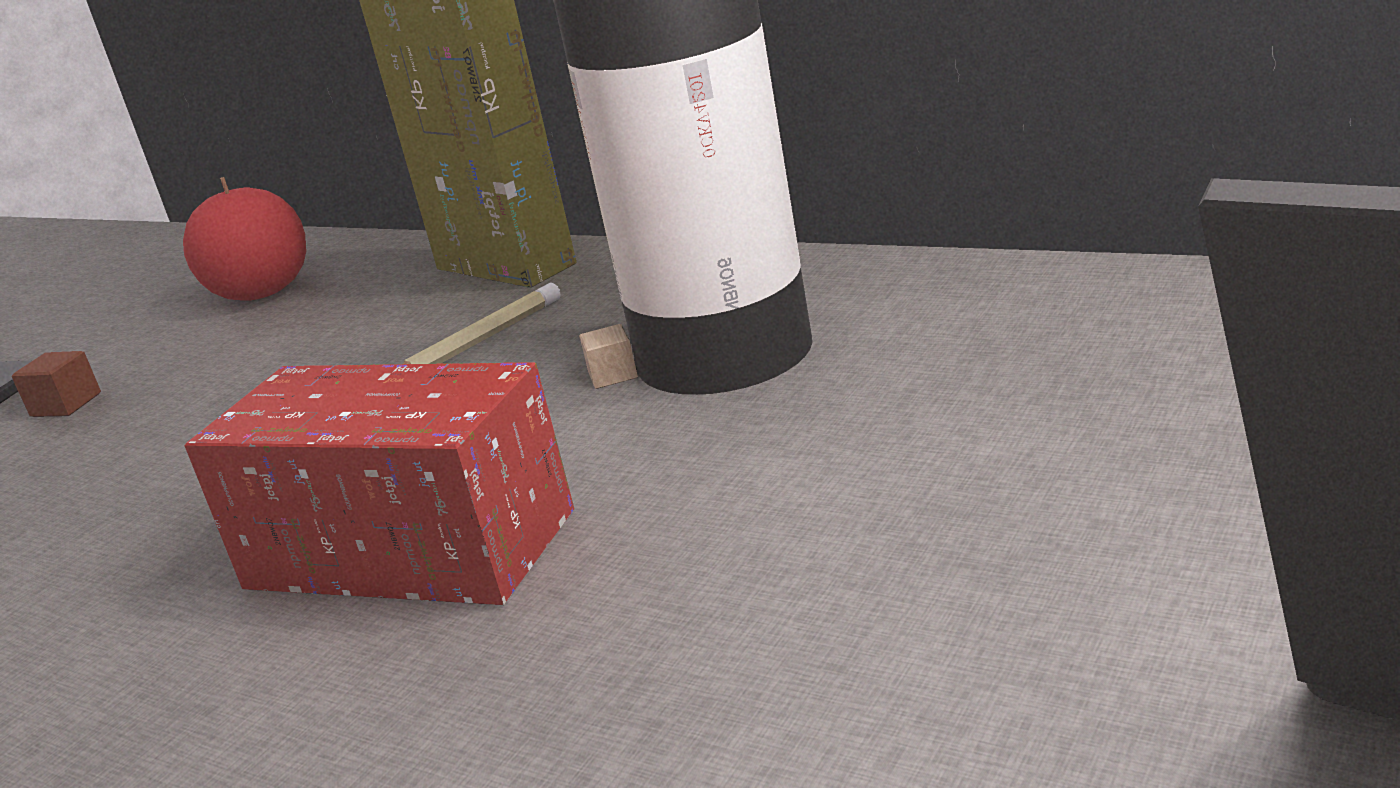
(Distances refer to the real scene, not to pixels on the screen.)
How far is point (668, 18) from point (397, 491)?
22.2cm

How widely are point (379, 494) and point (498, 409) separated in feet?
0.176

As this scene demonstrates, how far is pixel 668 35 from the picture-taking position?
561mm

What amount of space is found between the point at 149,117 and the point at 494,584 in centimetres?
102.0

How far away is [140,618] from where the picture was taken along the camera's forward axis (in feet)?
1.800

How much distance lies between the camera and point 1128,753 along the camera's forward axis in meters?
0.384

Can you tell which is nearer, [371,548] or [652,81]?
[371,548]

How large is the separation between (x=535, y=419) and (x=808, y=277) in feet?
0.829

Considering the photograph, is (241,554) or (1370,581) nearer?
(1370,581)

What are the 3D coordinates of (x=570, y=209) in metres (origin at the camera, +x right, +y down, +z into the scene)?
(-0.107, -0.152, 1.122)

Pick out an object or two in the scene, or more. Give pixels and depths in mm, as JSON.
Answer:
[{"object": "box", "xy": [386, 480], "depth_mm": 497}]

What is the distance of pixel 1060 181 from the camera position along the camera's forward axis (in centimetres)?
89.5

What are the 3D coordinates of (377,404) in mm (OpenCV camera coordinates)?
(-124, 4, 522)

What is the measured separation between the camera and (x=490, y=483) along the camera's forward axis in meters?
0.499

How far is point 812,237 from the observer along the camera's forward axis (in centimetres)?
101.4

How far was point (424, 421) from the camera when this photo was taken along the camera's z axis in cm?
50.1

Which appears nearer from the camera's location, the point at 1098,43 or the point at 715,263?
the point at 715,263

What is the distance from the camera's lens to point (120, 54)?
131.9 centimetres
